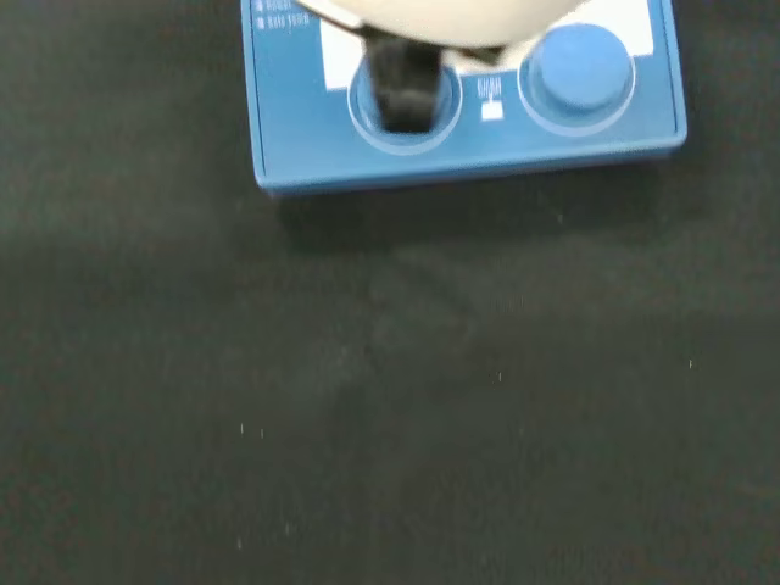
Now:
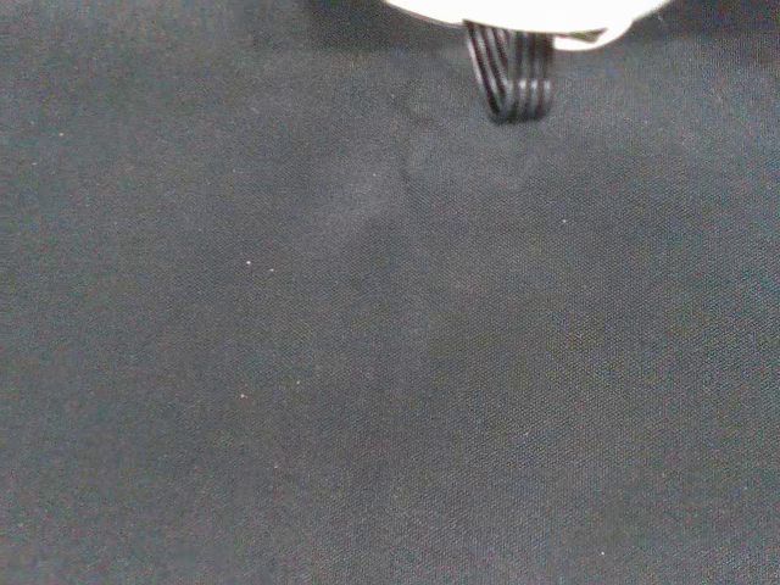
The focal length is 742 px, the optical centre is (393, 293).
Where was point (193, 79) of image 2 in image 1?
[194, 285]
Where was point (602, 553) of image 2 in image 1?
out of view
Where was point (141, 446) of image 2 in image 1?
out of view
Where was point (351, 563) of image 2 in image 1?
out of view
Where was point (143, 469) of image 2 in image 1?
out of view
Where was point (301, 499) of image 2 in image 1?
out of view
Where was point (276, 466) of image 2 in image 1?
out of view
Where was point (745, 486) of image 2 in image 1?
out of view
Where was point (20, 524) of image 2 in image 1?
out of view
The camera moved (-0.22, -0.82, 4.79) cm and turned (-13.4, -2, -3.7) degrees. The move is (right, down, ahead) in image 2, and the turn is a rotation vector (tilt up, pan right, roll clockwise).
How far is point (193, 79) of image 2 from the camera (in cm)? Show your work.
In image 1: (194, 285)
Lens distortion: small
With the camera's turn undone = (194, 285) rotated by (13.4, 2, 3.7) degrees = (222, 96)
Disparity in x = 222 - 193 = 29 px
Pixels from centre = 222 - 393 = -171 px
Depth = (focal length * move right - pixels from centre * move ahead) / disparity = (742 * (-0.22) - (-171) * 4.79) / 29 = (-163.24 - (-819.09)) / 29 = 655.85 / 29 = 22.6 cm
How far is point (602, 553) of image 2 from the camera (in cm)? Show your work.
In image 1: out of view, so can't triangulate
Depth ~ 19.0 cm
